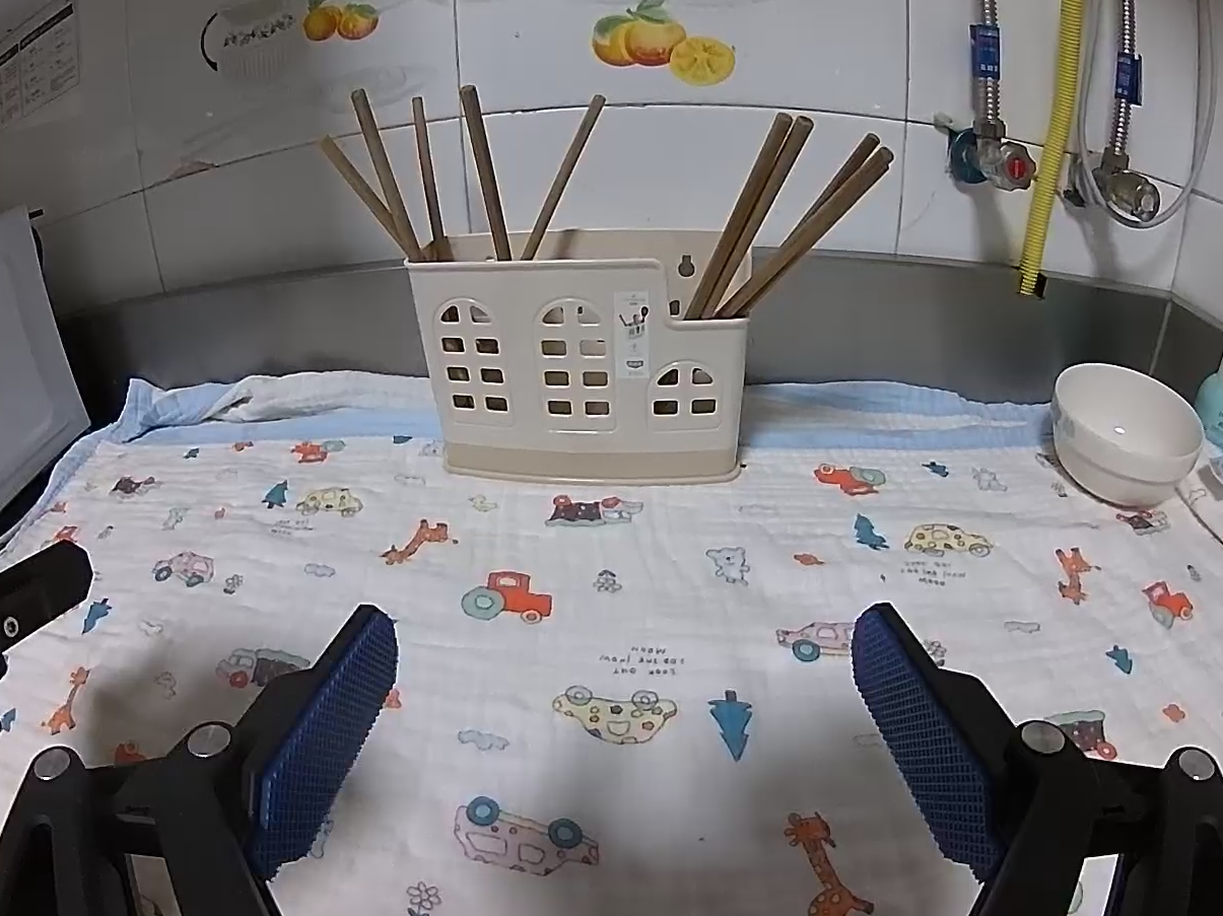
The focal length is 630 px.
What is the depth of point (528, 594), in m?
0.306
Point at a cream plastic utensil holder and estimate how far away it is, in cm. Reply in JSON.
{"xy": [567, 369], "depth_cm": 34.8}
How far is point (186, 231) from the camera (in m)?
0.445
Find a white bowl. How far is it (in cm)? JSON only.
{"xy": [1126, 465], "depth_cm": 30.3}
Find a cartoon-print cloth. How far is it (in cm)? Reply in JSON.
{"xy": [623, 822], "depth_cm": 20.0}
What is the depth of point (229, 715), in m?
0.231
